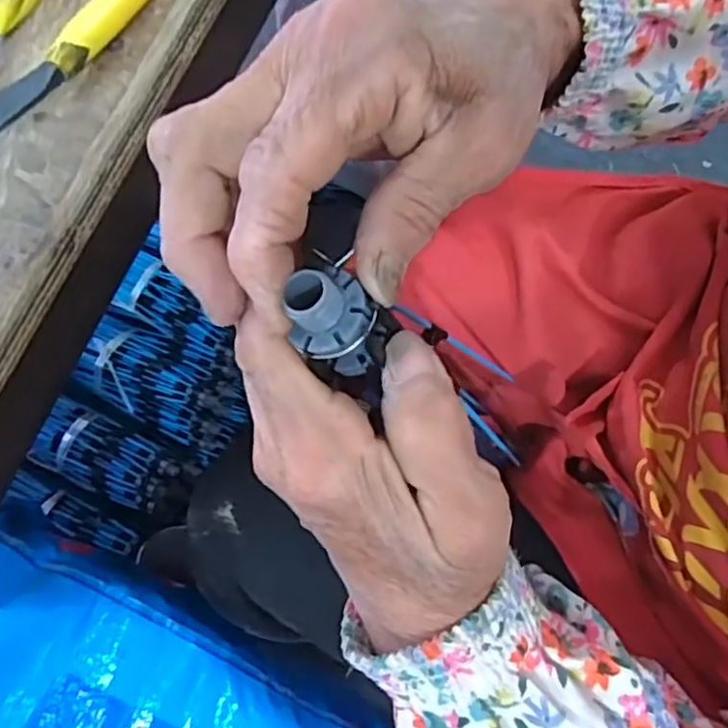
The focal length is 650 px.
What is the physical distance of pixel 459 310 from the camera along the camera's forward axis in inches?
14.38

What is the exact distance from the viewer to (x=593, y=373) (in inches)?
14.81

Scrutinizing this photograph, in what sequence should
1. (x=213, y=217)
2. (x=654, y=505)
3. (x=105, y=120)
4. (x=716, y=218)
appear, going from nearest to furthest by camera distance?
(x=213, y=217) → (x=105, y=120) → (x=654, y=505) → (x=716, y=218)

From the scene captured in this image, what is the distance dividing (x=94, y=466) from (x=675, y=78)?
0.798 meters

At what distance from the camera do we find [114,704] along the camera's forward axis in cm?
59.6

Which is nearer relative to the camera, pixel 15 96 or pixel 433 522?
pixel 433 522

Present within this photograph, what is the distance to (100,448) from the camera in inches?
33.74

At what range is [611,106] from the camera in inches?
9.46

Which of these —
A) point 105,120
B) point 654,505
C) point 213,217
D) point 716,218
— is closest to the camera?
point 213,217

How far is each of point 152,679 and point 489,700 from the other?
0.494 meters

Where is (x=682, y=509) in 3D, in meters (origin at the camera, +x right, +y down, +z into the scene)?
(0.157, 0.070, 0.313)

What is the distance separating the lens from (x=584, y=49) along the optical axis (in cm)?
20.5

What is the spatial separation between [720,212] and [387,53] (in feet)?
0.993

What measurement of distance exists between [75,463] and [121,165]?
690 mm

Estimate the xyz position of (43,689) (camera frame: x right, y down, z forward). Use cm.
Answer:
(-26.0, 26.4, 57.5)

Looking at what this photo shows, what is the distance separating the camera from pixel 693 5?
0.216 m

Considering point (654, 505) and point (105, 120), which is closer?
point (105, 120)

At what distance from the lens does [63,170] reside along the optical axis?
248mm

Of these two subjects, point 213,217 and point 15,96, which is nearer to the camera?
point 213,217

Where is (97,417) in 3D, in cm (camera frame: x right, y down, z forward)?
(-33.5, 6.3, 86.8)

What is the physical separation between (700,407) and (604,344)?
73 mm

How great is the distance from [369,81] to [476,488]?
107mm

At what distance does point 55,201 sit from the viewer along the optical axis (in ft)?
0.805
